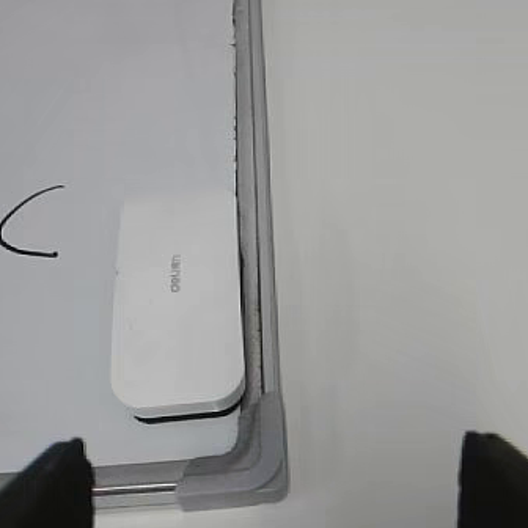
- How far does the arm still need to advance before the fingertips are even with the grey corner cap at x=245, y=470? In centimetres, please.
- 18.3 cm
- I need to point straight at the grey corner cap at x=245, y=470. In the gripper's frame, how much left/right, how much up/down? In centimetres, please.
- left: 0.8 cm, down: 12.5 cm
